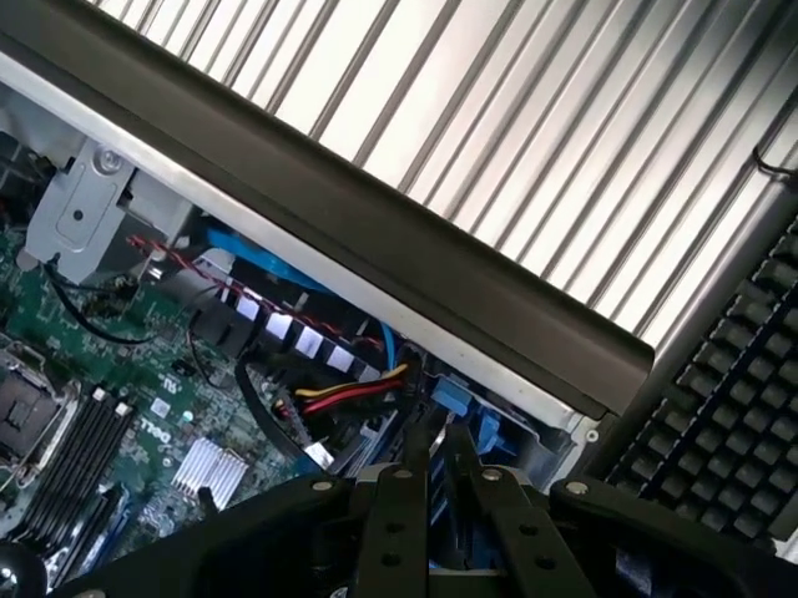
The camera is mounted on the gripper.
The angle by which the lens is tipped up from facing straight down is 6 degrees.
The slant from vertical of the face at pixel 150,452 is 90 degrees.
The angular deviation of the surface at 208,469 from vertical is 84 degrees.
